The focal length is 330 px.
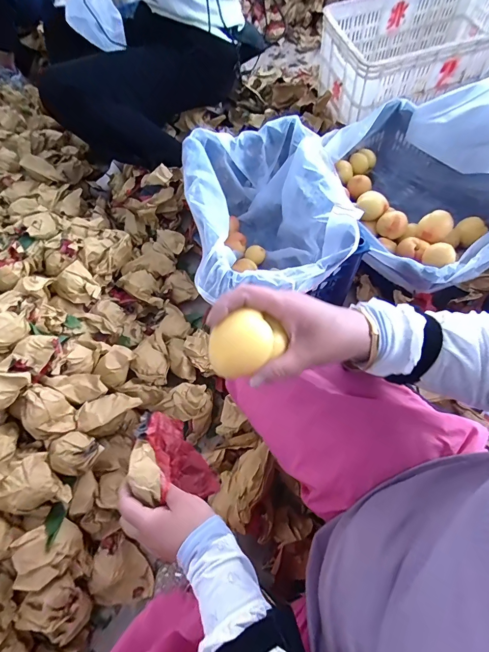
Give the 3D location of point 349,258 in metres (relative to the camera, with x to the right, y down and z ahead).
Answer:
(0.213, -0.138, 0.663)

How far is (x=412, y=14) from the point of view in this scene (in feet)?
3.340

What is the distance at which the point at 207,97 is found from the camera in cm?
103.4

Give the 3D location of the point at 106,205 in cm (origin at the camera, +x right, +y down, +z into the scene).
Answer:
(-43.4, -37.8, 103.3)

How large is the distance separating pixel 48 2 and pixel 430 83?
4.803 ft

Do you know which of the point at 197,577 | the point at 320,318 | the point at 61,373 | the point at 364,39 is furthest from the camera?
the point at 364,39

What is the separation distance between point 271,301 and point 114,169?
39.97 inches

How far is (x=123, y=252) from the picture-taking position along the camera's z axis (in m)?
0.843

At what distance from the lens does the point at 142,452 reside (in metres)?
0.398

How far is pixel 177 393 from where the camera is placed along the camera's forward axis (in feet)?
2.314

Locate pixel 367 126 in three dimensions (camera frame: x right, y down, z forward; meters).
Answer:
(0.338, -0.548, 0.900)

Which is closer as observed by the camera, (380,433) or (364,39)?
(380,433)

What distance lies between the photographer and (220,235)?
71.2cm

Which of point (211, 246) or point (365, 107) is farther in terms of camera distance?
point (365, 107)

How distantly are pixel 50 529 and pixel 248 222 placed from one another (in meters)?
0.839

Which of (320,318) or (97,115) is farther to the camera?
(97,115)

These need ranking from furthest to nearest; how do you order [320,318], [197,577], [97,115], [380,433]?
1. [97,115]
2. [380,433]
3. [197,577]
4. [320,318]

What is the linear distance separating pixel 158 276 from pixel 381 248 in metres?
0.570

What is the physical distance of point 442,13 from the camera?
3.358 ft

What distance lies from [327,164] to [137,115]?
54.2 centimetres

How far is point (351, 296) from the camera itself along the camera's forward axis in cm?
86.3

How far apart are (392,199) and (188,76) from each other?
71.0 cm

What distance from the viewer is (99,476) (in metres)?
0.665
